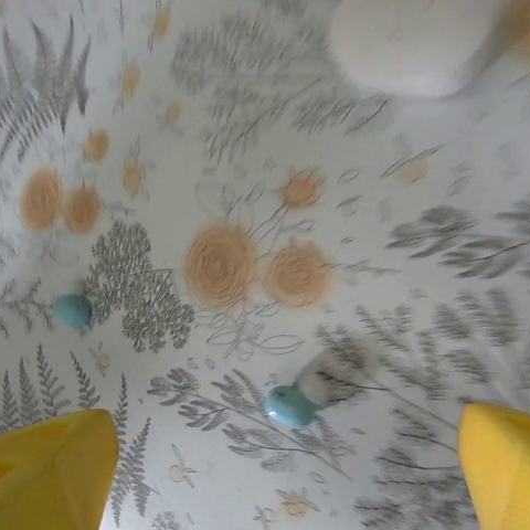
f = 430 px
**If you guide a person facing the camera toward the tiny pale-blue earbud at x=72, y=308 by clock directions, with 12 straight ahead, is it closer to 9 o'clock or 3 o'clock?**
3 o'clock.

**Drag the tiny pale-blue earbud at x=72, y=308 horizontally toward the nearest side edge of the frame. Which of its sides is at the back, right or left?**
Right.

